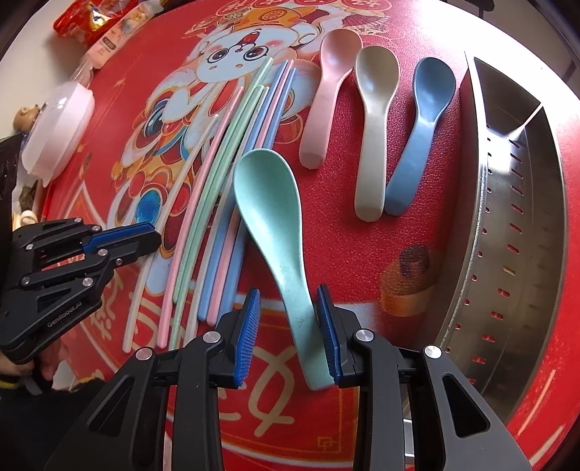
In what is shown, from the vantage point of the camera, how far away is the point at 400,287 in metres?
0.12

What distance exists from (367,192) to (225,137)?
11.1cm

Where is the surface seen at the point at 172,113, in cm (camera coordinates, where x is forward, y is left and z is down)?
(18.7, 11.9, -12.6)

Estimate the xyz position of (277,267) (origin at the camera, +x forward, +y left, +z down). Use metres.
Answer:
(0.117, 0.006, 0.016)

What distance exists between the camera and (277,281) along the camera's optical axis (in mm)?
114

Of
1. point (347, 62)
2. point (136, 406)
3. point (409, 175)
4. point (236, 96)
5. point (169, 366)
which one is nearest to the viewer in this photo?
point (136, 406)

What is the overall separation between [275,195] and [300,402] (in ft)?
0.43

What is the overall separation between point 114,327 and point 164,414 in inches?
6.69

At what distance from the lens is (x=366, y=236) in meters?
0.13

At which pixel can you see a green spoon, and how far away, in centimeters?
(268,201), 12.9 centimeters

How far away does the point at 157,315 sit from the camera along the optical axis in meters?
0.15

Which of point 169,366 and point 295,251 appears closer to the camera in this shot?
point 169,366

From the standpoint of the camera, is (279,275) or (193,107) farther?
(193,107)

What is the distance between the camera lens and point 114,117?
0.739 feet

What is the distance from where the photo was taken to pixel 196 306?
0.449 feet

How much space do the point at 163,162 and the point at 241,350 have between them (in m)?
0.18

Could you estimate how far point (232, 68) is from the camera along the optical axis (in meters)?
0.18

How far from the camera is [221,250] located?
0.460 feet

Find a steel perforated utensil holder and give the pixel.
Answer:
(522, 201)

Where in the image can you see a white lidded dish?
(59, 124)
